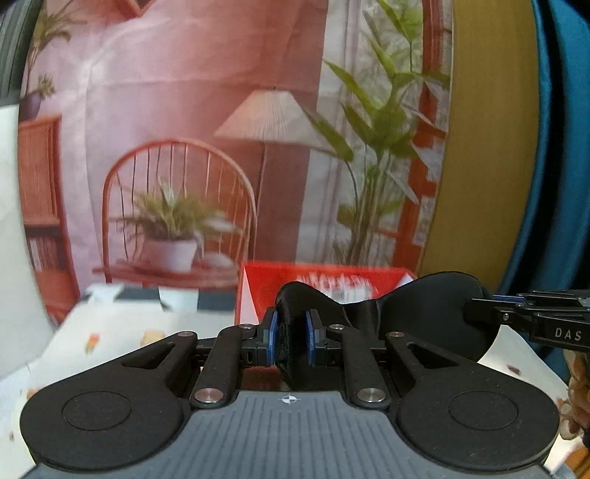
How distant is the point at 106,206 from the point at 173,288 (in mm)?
285

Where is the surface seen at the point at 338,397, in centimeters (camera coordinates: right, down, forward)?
(1.2, 3.6, 6.0)

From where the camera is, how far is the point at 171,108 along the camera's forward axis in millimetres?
525

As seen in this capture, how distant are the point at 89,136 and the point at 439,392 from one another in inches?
29.91

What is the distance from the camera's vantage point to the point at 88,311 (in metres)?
0.433

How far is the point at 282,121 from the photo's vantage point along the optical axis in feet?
1.903

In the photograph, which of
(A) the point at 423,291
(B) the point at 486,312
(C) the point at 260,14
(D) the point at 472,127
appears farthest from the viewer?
(D) the point at 472,127

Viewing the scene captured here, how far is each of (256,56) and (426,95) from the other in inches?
17.58

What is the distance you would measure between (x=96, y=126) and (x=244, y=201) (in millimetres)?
432

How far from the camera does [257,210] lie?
65.7 cm

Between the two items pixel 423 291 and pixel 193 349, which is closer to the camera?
pixel 193 349

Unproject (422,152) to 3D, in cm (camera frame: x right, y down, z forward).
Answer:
(35.8, -25.8, 65.2)

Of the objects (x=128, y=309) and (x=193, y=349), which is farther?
(x=128, y=309)

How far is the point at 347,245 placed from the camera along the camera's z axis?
2.392 feet

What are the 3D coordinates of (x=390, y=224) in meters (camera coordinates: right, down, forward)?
(0.276, -0.065, 0.719)

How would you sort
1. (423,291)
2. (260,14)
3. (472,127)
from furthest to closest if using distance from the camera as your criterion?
(472,127), (260,14), (423,291)

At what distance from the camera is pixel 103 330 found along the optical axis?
0.396 metres

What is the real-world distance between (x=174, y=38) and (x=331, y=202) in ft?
1.858

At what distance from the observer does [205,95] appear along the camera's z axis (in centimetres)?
52.8

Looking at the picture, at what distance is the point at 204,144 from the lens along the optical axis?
0.573 metres

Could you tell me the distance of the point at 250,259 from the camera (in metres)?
0.707

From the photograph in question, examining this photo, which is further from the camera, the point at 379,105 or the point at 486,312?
the point at 379,105

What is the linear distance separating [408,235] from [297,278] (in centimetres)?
44.1
